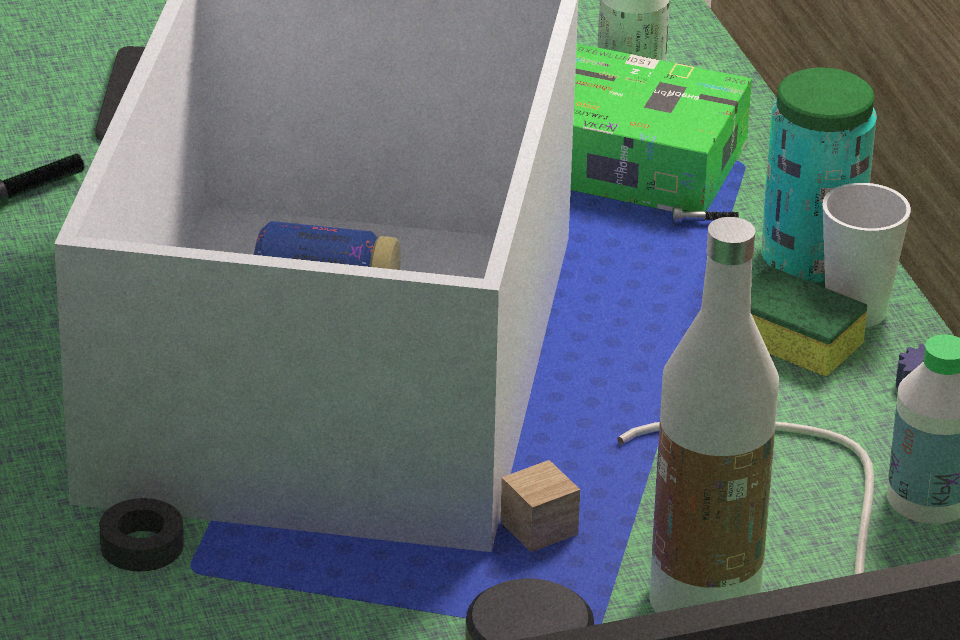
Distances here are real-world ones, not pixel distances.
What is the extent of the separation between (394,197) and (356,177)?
34 mm

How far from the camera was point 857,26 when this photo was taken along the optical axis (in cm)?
325.2

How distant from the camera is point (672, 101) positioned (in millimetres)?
2807

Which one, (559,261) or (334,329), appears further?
(559,261)

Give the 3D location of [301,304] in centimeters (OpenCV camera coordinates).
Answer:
(-11.9, -1.0, 233.3)

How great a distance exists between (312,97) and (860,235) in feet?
1.44

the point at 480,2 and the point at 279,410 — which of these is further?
the point at 480,2

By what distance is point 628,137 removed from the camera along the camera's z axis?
2.76 metres

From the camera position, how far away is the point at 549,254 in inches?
102.92

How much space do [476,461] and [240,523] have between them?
183 mm

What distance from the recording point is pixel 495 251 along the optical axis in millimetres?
2339

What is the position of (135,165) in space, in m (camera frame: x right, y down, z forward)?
(-0.246, -0.111, 2.504)

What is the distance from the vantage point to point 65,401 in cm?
241.0

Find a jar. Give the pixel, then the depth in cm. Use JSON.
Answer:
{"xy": [813, 162], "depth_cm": 264.0}

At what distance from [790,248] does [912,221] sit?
0.54 metres

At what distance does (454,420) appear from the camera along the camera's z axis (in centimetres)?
236.8

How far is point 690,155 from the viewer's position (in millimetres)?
2751

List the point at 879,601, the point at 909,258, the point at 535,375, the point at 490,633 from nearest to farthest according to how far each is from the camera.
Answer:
the point at 879,601 → the point at 490,633 → the point at 535,375 → the point at 909,258
